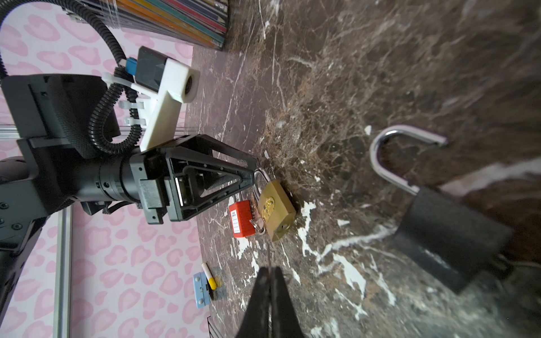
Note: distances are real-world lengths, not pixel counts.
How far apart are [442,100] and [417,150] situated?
0.022m

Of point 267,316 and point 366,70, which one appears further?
point 366,70

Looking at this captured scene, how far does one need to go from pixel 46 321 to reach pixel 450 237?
94.0 cm

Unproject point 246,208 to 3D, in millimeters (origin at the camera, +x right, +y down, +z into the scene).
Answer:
(-32, 50, 266)

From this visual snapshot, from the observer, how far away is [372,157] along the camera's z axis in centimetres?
10.2

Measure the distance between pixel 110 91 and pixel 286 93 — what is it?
15.6cm

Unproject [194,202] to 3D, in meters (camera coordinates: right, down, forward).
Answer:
(-0.072, 0.029, 0.184)

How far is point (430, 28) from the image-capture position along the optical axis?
82 mm

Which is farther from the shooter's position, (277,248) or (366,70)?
(277,248)

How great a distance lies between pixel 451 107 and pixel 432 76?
0.015m

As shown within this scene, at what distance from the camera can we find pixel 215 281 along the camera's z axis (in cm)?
53.4

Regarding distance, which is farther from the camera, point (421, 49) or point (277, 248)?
point (277, 248)

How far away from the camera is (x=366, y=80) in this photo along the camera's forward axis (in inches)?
4.26

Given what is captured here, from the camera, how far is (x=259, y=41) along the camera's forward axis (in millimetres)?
206

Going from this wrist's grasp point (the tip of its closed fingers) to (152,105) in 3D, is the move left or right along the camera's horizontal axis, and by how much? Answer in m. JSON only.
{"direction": "left", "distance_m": 0.105}

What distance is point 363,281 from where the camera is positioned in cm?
12.2

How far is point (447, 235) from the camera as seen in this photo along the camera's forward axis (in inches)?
2.90

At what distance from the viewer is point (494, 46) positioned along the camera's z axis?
2.66 inches

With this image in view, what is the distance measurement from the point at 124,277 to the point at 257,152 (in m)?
0.738

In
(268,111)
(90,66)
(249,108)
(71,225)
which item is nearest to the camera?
(268,111)

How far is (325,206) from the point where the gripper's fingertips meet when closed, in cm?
7.2

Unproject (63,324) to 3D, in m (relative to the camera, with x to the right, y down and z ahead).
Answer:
(-0.582, 0.410, 0.534)

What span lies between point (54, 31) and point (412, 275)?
0.757 m

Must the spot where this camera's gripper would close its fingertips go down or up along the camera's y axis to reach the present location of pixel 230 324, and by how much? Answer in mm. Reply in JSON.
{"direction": "down", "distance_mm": 280}

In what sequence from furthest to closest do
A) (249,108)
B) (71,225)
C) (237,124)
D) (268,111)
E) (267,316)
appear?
(71,225), (237,124), (249,108), (268,111), (267,316)

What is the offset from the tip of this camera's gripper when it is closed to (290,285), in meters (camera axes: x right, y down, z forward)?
(0.023, 0.062, 0.103)

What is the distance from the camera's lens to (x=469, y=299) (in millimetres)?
79
